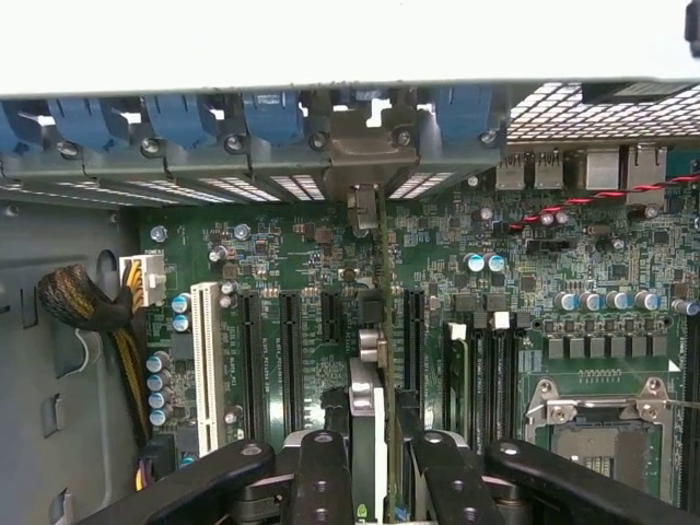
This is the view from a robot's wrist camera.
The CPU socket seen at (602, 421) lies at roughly 0.218 m from the camera.
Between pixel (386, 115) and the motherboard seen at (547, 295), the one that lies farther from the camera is the motherboard seen at (547, 295).
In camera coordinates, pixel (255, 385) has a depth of 0.215 m.
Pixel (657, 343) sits 0.210 m from the camera.
